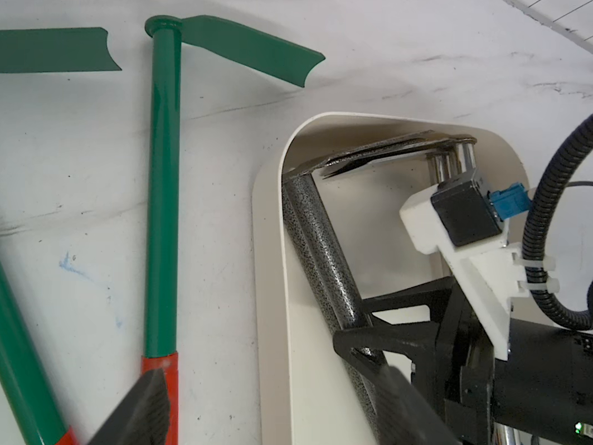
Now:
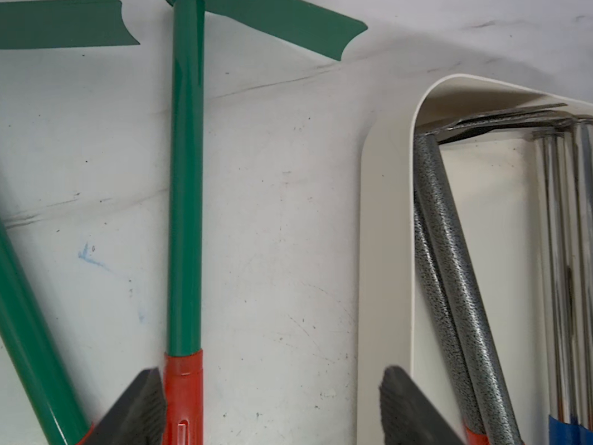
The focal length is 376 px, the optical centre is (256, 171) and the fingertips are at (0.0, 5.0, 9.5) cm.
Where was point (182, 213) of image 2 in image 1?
[159, 224]
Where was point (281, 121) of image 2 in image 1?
[250, 141]
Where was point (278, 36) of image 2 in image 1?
[247, 65]
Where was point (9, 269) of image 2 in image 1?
out of view
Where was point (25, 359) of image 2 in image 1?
[7, 364]
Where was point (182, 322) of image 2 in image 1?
[158, 326]
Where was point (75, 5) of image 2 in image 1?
[64, 34]
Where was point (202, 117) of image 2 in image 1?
[178, 136]
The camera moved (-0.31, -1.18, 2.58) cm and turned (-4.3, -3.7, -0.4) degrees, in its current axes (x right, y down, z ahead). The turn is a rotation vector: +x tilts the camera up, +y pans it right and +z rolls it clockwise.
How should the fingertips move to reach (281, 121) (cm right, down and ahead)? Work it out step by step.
Same point in image 1: (250, 141)
Lens distortion: small
Corrected for the turn = (250, 141) rotated by (4.3, 3.7, 0.4) degrees = (275, 112)
Parallax in y = 112 − 121 = -9 px, too small to triangulate
Depth ≈ 29.7 cm
Right of the camera ≈ 2.0 cm
Down from the camera ≈ -3.7 cm
Offset = (right, down, depth) − fingertips = (2.0, -3.7, 29.7) − (0.0, 5.0, 9.5) = (2.0, -8.7, 20.2) cm
Between the fingers? no
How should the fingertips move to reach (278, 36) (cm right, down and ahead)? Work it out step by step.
Same point in image 1: (247, 65)
Lens distortion: small
Corrected for the turn = (247, 65) rotated by (4.3, 3.7, 0.4) degrees = (272, 34)
Parallax in x = 272 − 278 = -6 px, too small to triangulate
Depth ≈ 30.4 cm
Right of the camera ≈ 1.8 cm
Down from the camera ≈ -10.2 cm
Offset = (right, down, depth) − fingertips = (1.8, -10.2, 30.4) − (0.0, 5.0, 9.5) = (1.8, -15.2, 20.9) cm
Between the fingers? no
